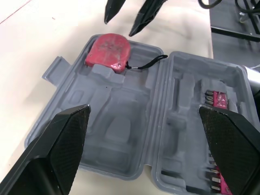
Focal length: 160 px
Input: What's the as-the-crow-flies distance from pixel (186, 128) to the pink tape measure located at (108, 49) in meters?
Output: approx. 0.157 m
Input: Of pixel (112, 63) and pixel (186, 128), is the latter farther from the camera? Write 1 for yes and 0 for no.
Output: 0
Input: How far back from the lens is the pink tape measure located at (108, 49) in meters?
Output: approx. 0.243 m
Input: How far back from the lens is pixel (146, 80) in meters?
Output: approx. 0.224 m
